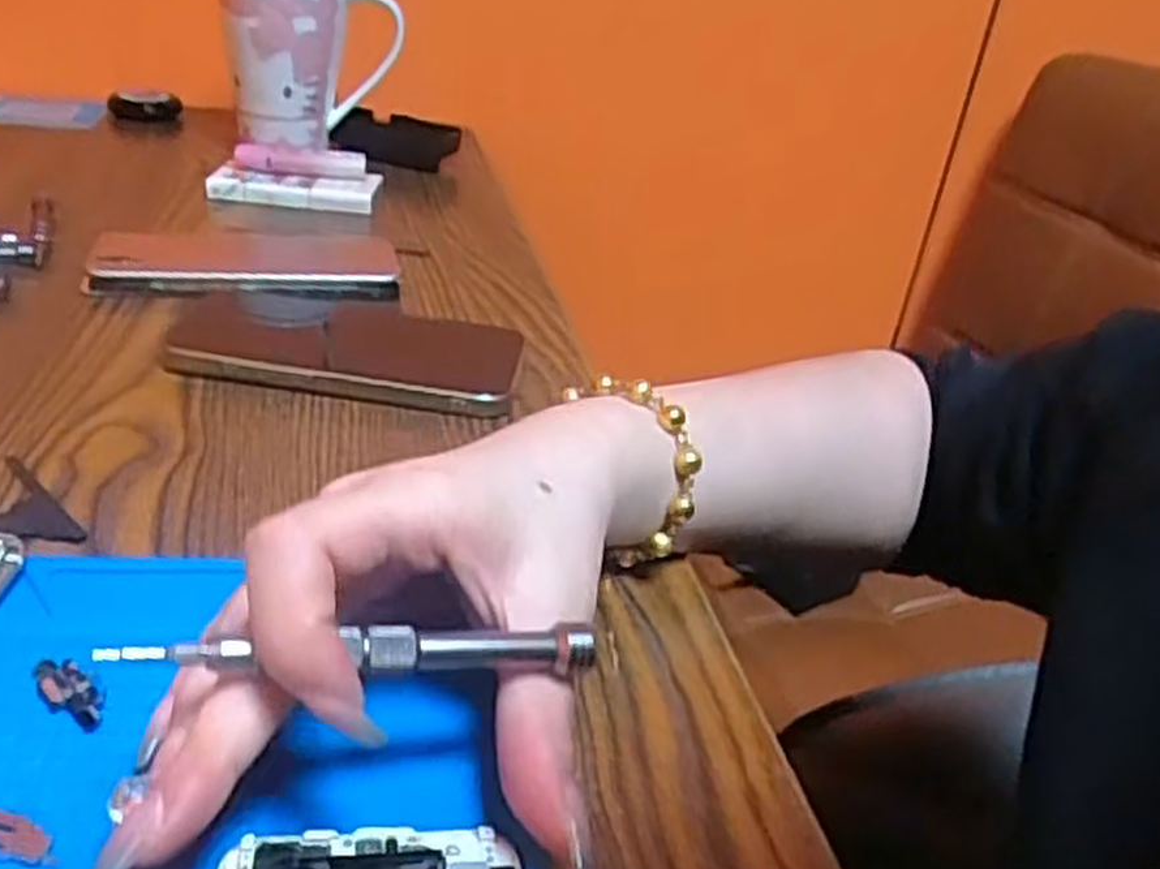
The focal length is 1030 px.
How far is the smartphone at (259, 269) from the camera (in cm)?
53.4
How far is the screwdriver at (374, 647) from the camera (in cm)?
21.6
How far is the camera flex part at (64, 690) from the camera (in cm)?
25.8
